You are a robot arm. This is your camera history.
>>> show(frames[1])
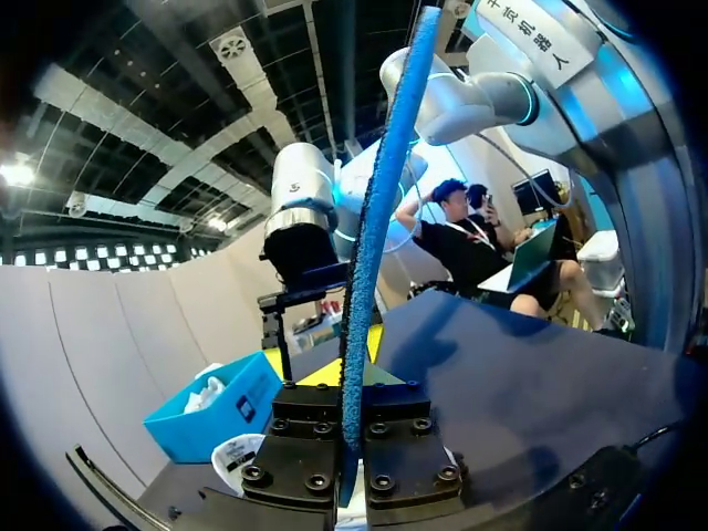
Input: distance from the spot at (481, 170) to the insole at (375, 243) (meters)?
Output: 2.65
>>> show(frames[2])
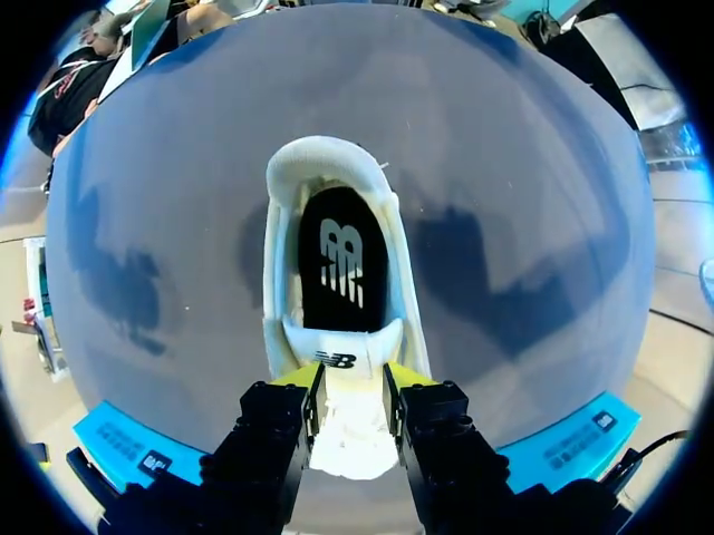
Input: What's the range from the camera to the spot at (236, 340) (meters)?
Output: 0.20
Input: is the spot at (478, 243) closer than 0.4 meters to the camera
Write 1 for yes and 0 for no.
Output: 1
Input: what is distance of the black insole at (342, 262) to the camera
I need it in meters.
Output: 0.16
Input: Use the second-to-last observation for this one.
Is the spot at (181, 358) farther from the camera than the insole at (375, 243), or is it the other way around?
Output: spot at (181, 358)
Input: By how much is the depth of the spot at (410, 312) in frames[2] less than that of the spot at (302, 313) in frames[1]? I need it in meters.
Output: 2.34
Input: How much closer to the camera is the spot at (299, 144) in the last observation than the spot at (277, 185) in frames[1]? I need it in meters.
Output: 0.24
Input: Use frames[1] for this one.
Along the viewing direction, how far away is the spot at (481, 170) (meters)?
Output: 2.06
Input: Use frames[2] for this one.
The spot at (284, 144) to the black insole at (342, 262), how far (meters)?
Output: 0.12
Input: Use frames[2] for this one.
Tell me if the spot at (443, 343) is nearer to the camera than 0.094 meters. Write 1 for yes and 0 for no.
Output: 0
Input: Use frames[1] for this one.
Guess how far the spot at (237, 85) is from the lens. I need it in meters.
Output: 2.62
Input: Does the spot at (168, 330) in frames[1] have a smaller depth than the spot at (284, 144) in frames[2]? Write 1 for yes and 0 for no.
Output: 0
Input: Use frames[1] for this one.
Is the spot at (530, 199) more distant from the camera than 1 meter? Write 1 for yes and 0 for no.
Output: 1
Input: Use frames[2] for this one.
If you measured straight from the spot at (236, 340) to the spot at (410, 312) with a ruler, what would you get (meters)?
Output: 0.18
